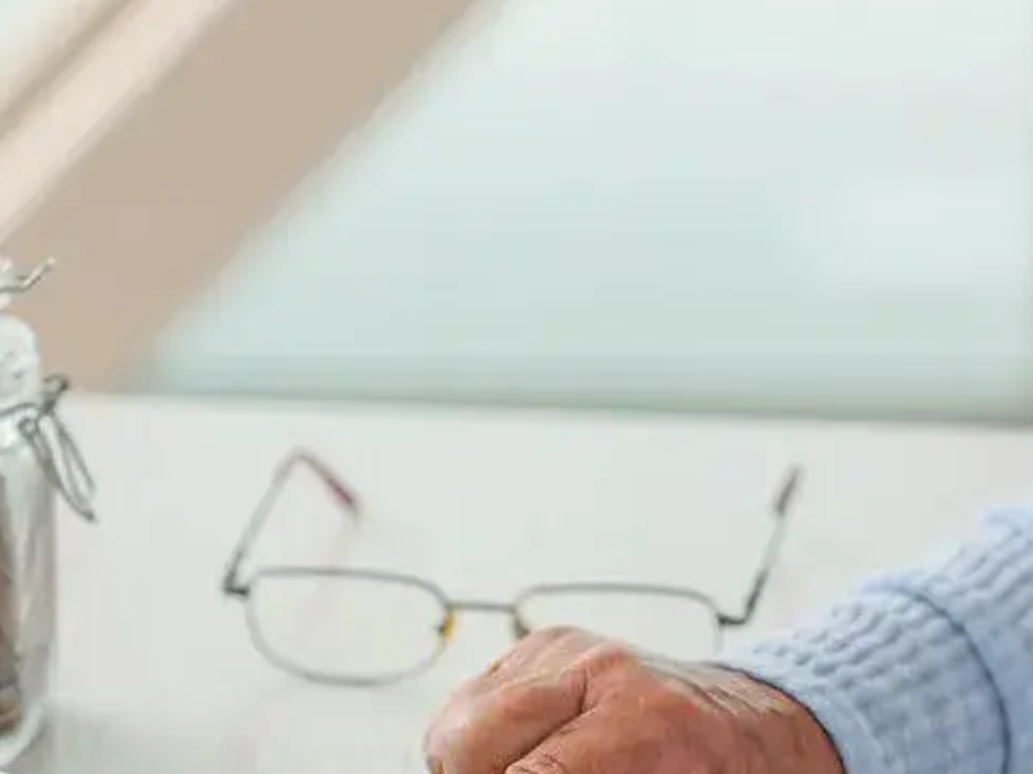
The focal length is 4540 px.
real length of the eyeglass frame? 0.15 metres
